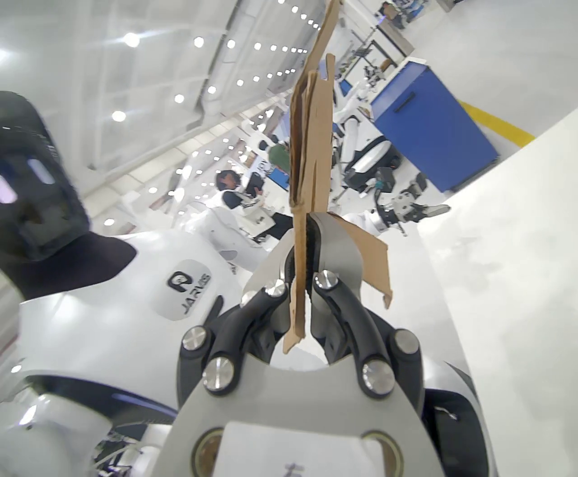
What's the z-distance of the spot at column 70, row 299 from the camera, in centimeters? 25.0 cm
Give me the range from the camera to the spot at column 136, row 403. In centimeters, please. 24.5 cm
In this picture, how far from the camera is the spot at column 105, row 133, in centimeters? 411.5 cm
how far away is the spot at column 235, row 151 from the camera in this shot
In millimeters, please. 6347 mm
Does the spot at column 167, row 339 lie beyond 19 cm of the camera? Yes
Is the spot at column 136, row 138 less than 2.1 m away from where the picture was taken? No
